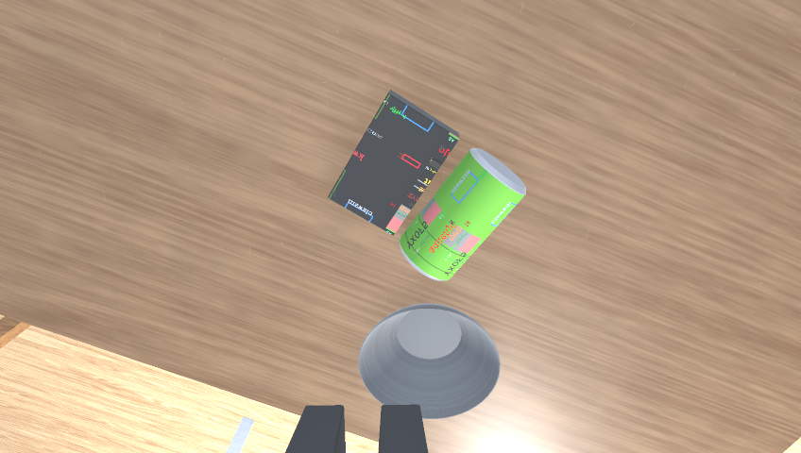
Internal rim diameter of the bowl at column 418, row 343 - 14.9cm
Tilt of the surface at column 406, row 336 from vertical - 90°
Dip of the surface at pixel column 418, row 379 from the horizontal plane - 52°
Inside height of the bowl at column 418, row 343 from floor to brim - 5.7cm
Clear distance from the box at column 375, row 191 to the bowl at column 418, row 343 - 7.5cm
